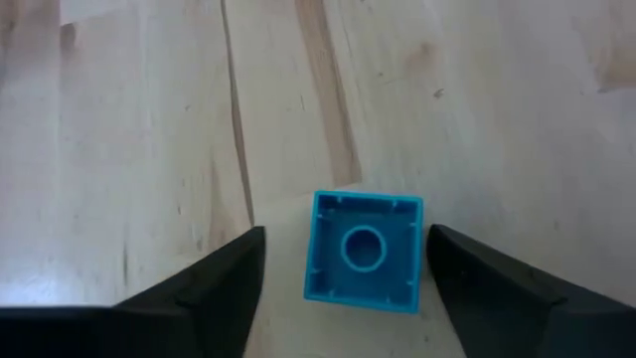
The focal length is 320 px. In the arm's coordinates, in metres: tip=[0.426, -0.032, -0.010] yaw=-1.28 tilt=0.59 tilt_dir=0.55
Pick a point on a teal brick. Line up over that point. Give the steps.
Teal brick: at (363, 251)
Where the gripper would land: (350, 238)
Error right in the image ≈ 0.005 m
Error up in the image ≈ -0.005 m
Image right, in the arm's axes = (cos(yaw), sin(yaw)) = (cos(-1.28), sin(-1.28)) = (0.287, -0.958)
Image up, in the arm's axes = (-sin(yaw), cos(yaw)) = (0.958, 0.287)
Move = error right × image right + error up × image up = 0.005 × (0.287, -0.958) + (-0.005) × (0.958, 0.287) = (-0.003, -0.006) m
Target = tip + move = (0.426, -0.032) + (-0.003, -0.006) = (0.423, -0.038) m
Length of the move = √((-0.003)² + (-0.006)²) = 0.007 m
Lined up already (within 0.02 m)? 0.007 < 0.02, so yes
